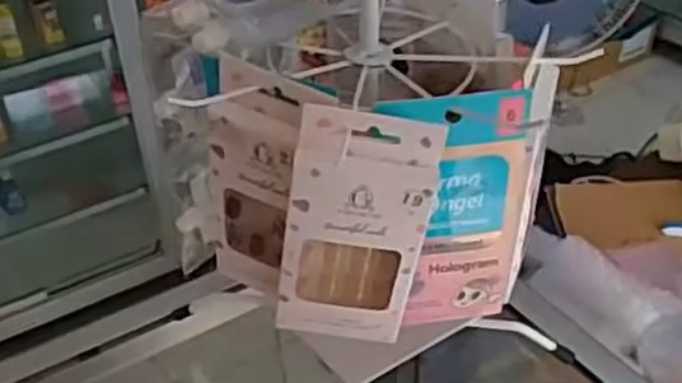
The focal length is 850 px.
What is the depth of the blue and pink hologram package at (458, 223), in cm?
45.3
